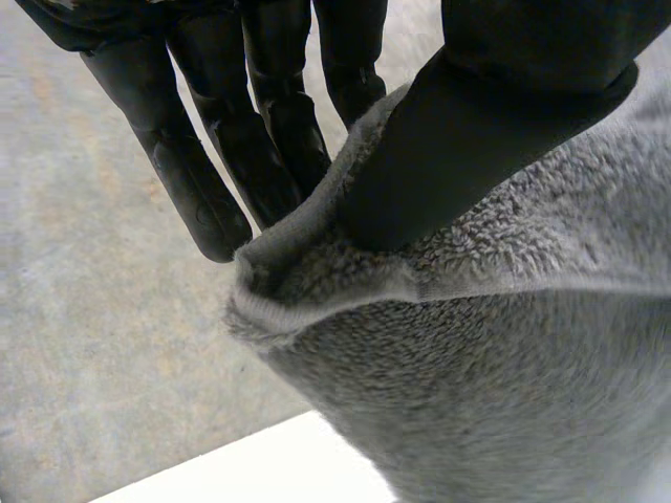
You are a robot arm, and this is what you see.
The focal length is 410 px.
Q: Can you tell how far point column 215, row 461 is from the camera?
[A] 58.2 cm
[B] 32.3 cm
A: [A]
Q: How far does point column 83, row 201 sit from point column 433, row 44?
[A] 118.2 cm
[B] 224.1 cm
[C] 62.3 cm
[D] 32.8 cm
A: [C]
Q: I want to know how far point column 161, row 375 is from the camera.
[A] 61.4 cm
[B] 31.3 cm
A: [A]
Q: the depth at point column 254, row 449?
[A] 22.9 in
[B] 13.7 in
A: [A]
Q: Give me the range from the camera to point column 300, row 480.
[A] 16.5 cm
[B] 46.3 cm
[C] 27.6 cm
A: [B]
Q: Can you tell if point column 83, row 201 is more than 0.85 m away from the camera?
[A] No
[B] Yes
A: [A]
